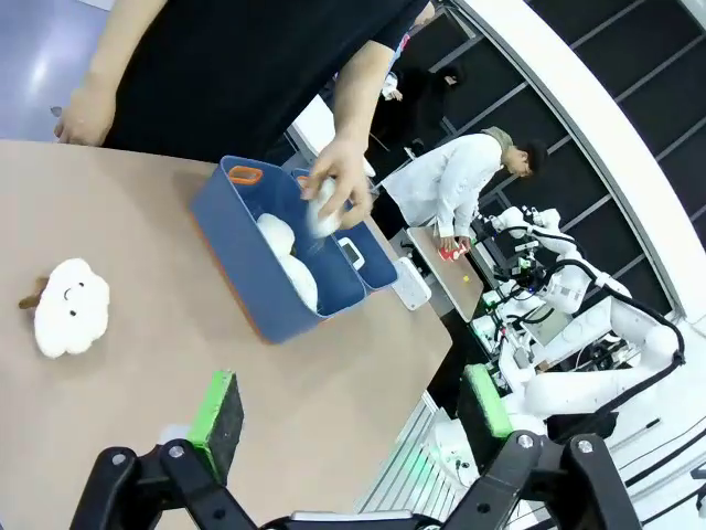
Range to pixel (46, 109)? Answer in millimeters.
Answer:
1384 millimeters
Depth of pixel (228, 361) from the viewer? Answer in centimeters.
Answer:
46.3 centimeters
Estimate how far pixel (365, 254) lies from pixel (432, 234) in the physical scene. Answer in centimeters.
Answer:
199.0 centimeters
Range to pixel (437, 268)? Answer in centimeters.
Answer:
233.8 centimeters
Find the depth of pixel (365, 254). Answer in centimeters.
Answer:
87.5 centimeters
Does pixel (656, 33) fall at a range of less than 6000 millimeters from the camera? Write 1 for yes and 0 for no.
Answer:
1
